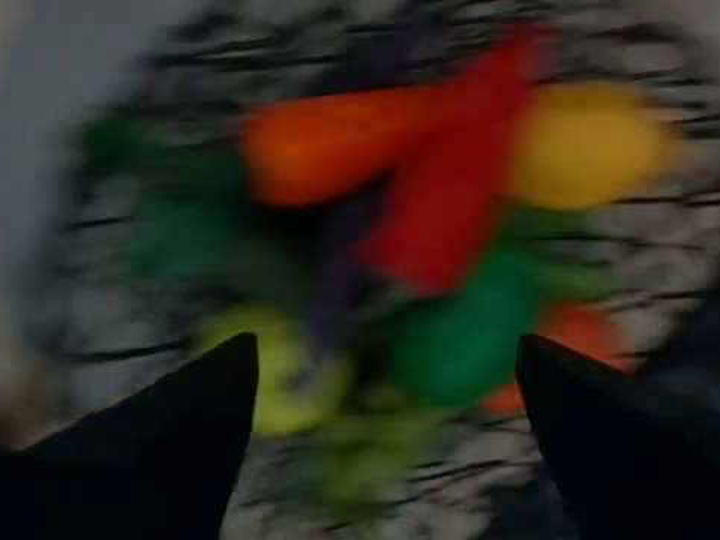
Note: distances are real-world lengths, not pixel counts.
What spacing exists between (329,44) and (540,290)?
0.571 feet

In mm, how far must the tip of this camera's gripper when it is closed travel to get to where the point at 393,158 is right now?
121

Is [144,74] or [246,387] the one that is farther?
[144,74]

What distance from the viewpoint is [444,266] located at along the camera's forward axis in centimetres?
20.4

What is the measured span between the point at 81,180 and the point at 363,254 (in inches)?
6.46

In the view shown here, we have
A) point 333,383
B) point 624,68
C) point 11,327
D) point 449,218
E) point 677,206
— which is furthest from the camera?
point 677,206

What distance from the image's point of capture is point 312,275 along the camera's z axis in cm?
22.4

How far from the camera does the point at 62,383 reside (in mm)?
284

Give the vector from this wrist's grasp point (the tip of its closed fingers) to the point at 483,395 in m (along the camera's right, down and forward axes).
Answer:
(0.050, 0.039, 0.118)

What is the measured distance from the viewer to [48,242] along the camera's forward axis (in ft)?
0.861

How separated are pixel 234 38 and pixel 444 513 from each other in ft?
1.126

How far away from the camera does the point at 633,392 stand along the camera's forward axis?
76 mm

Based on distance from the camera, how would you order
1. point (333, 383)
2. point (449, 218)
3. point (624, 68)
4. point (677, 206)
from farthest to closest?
point (677, 206)
point (624, 68)
point (333, 383)
point (449, 218)

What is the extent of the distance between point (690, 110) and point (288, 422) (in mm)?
332

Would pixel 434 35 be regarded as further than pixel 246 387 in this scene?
Yes

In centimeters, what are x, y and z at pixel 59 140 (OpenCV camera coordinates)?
(-15.9, -6.8, 25.1)

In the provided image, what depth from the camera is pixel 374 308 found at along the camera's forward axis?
229mm

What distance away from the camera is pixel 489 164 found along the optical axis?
20.4cm

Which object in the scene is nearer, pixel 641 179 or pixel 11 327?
pixel 641 179

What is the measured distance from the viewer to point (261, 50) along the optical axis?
0.860ft

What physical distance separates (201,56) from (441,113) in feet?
0.447

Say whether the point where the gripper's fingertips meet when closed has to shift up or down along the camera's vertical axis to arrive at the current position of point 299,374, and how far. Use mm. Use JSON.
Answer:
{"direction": "down", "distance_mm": 28}

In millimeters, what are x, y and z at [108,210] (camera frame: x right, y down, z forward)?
(-139, -33, 266)

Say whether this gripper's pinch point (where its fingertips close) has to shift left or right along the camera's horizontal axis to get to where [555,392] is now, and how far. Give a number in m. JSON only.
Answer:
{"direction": "right", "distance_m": 0.028}

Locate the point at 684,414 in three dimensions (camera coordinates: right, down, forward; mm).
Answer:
(46, 21, 69)

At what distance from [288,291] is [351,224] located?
0.044m

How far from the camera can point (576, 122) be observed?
209 millimetres
